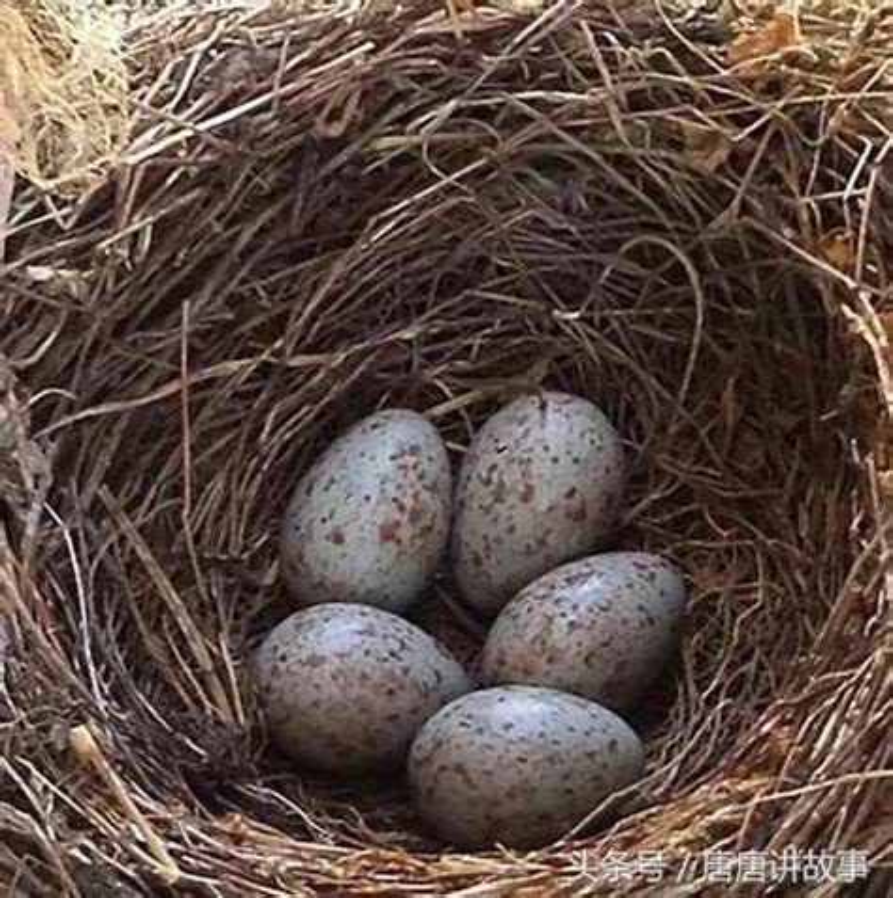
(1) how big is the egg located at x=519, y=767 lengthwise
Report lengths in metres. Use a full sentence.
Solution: The maximum extent of the egg located at x=519, y=767 is roughly 0.028 metres.
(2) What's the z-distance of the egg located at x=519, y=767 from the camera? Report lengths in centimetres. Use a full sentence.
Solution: In this image, the depth of the egg located at x=519, y=767 is roughly 38.3 centimetres.
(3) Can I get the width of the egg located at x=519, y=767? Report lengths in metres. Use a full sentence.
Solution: The egg located at x=519, y=767 is roughly 0.019 metres across.
